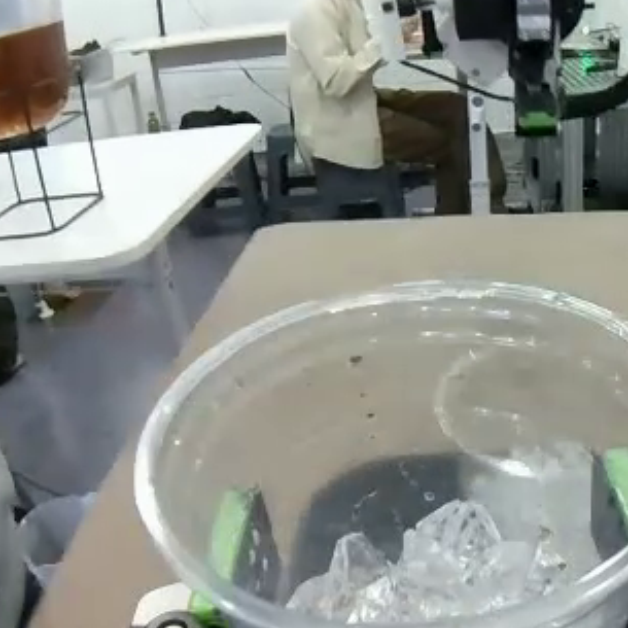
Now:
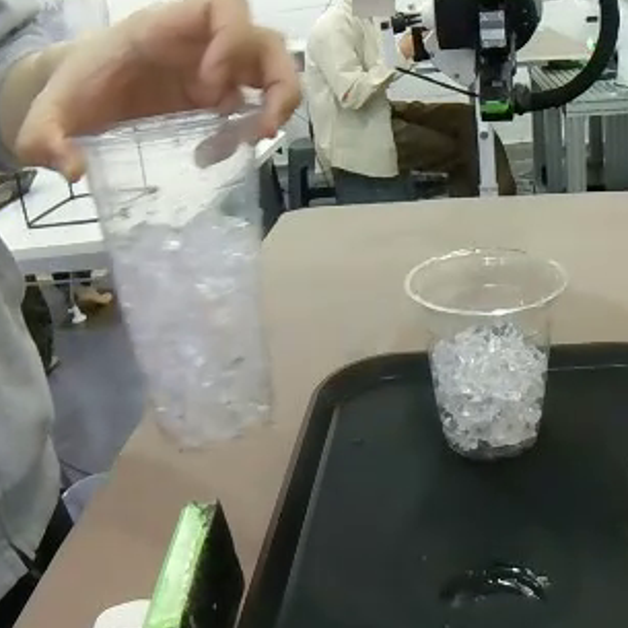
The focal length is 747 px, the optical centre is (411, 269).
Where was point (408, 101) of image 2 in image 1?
[395, 89]
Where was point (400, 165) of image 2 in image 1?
[385, 156]
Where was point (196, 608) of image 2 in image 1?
on the gripper
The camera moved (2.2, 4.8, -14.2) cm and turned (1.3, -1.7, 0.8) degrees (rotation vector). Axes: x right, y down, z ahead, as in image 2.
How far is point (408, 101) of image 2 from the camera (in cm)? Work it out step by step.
Match in image 1: (395, 89)
Lens distortion: small
Without the rotation = (395, 89) rotated by (-1.3, 1.7, -0.8) degrees = (415, 107)
Parallax in x = 415 - 408 = 7 px, too small to triangulate
Depth by eye ≈ 262.1 cm
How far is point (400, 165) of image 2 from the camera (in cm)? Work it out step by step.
Match in image 1: (385, 156)
Lens distortion: small
Without the rotation = (385, 156) rotated by (-1.3, 1.7, -0.8) degrees = (406, 174)
Parallax in y = 174 - 165 = 9 px, too small to triangulate
Depth by eye ≈ 259.6 cm
